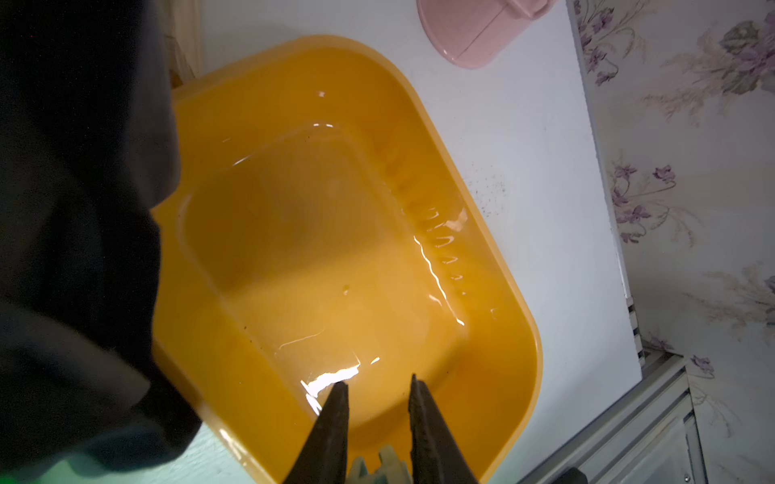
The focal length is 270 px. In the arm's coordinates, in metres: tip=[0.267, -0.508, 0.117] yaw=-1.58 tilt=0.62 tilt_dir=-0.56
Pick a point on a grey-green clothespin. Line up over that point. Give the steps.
Grey-green clothespin: pixel (390, 466)
Going straight down, the gripper lands at: (331, 323)
Gap right in the image ≈ -0.005 m (measured in the arm's xy plane; from this camera angle, the point appears right of the landing spot)
Gap up in the image ≈ -0.011 m
Image right, in the arm's axes = (cos(yaw), sin(yaw)) = (cos(-1.58), sin(-1.58)) = (-0.009, -1.000)
Image up, in the arm's axes = (-sin(yaw), cos(yaw)) = (1.000, -0.009)
Move = gap right × image right + gap up × image up = -0.005 × (-0.009, -1.000) + (-0.011) × (1.000, -0.009) = (-0.011, 0.005) m
Target = tip + move = (0.267, -0.508) + (-0.011, 0.005) = (0.256, -0.503) m
Distance to move = √((-0.011)² + 0.005²) = 0.012 m
Lined up before the move (within 0.02 m)? 0.012 < 0.02, so yes
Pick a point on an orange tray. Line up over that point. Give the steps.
Orange tray: pixel (494, 267)
Going straight down, the gripper lands at: (331, 323)
Gap right in the image ≈ 0.091 m
Gap up in the image ≈ 0.037 m
Image right, in the arm's axes = (cos(yaw), sin(yaw)) = (cos(-1.58), sin(-1.58)) = (-0.009, -1.000)
Image up, in the arm's axes = (-sin(yaw), cos(yaw)) = (1.000, -0.009)
Move = gap right × image right + gap up × image up = 0.091 × (-0.009, -1.000) + 0.037 × (1.000, -0.009) = (0.036, -0.091) m
Target = tip + move = (0.267, -0.508) + (0.036, -0.091) = (0.303, -0.599) m
Distance to move = √(0.036² + (-0.091)²) = 0.098 m
Lined up before the move (within 0.02 m)? 0.098 ≥ 0.02, so no
